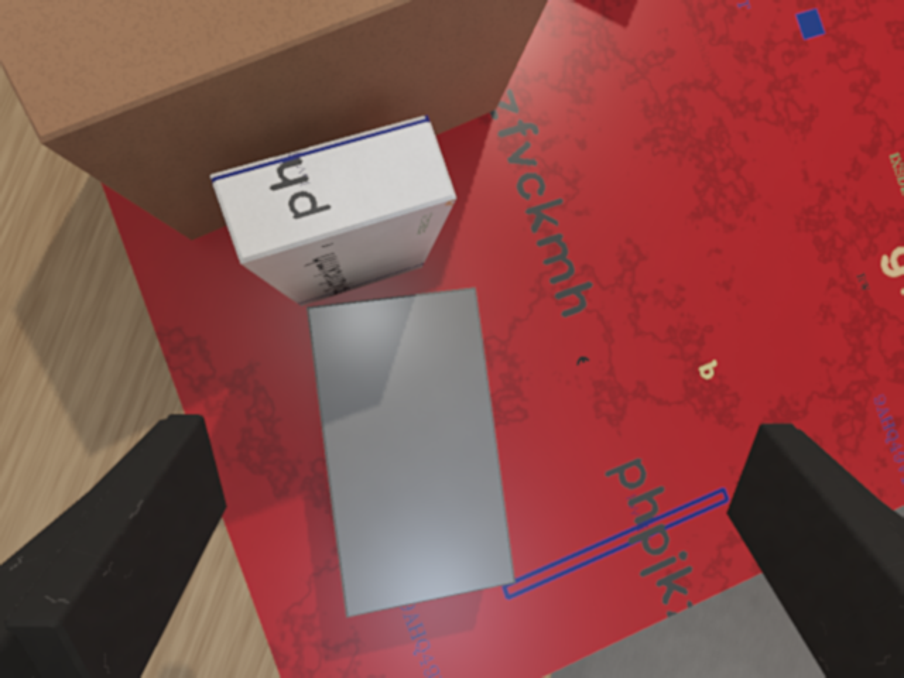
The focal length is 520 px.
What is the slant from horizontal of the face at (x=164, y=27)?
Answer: approx. 0 deg
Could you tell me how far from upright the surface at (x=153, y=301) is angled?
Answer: approx. 89 deg
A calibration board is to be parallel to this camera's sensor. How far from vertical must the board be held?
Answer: approx. 81 deg
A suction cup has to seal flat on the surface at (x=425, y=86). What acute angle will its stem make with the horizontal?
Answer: approx. 0 deg
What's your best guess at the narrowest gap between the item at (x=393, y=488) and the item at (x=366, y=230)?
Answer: approx. 0.005 m
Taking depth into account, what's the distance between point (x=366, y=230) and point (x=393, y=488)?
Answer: approx. 0.083 m
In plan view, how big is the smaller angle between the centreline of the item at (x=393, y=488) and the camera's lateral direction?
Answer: approx. 82 deg
